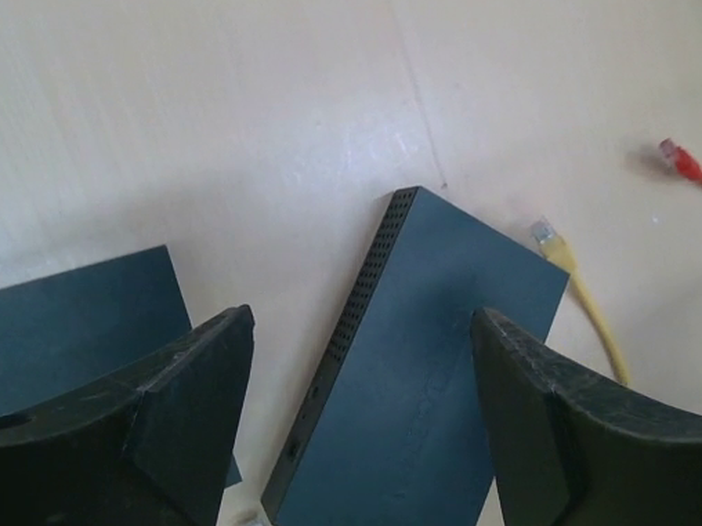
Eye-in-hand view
> Is pixel (447, 137) nearer to the camera than pixel (324, 479), or the other way round?
pixel (324, 479)
> What is the depth separation between pixel (239, 456) and pixel (574, 66), the farther of the two, in metres? Digits only.
0.055
> Give the depth of pixel (351, 380) relative to the camera. (in metres) Digits only.
0.232
> Pixel (433, 410) — depth, in metres? Digits only.
0.246
> depth of pixel (572, 140)
(in metres) Digits only.
0.296
